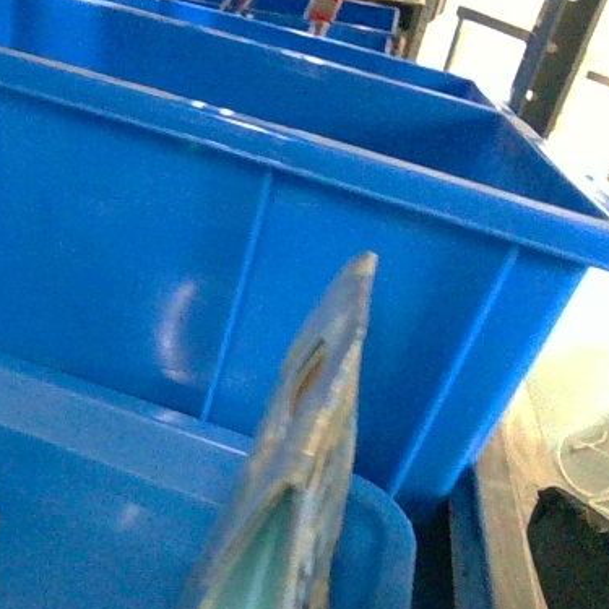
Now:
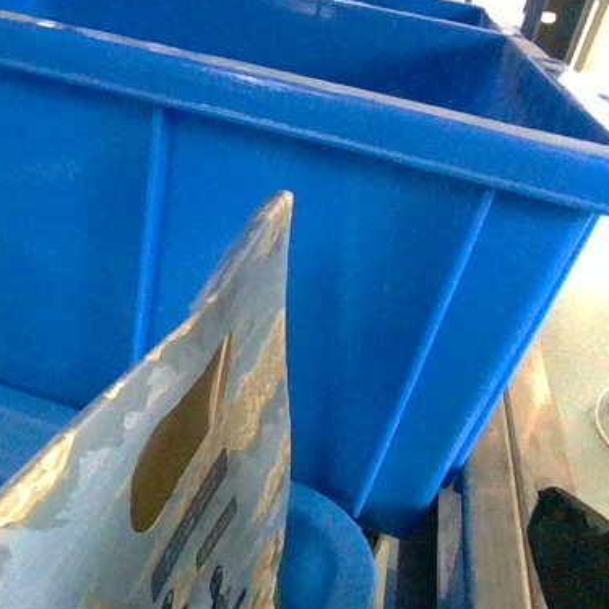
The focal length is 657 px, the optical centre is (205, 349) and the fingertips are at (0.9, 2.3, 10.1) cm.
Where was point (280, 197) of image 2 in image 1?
[366, 256]
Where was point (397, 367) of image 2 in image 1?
[429, 384]
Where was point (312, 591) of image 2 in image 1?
[365, 554]
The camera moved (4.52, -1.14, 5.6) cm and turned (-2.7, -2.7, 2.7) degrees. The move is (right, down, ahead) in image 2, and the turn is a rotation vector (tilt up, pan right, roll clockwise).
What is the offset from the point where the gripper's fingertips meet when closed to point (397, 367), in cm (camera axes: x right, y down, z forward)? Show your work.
In image 1: (429, 384)
Lens distortion: small
Corrected for the turn = (429, 384) rotated by (2.7, 2.7, -2.7) degrees = (465, 342)
Disparity in x = 465 - 397 = 68 px
Pixels from centre = 465 - 205 = 260 px
Depth = (focal length * move right - pixels from centre * move ahead) / disparity = (657 * 4.52 - 260 * 5.6) / 68 = (2969.64 - 1456) / 68 = 1513.64 / 68 = 22.3 cm
Right of the camera = (x - centre x) * depth / focal length = (397 - 205) * 22.3 / 657 = 6.5 cm
Down from the camera = (y - centre y) * depth / focal length = (367 - 349) * 22.3 / 657 = 0.6 cm
From the fingertips = (right, down, depth) - fingertips = (6.5, 0.6, 22.3) - (0.9, 2.3, 10.1) = (5.6, -1.7, 12.2) cm
Would the fingertips close on that exact spot? no
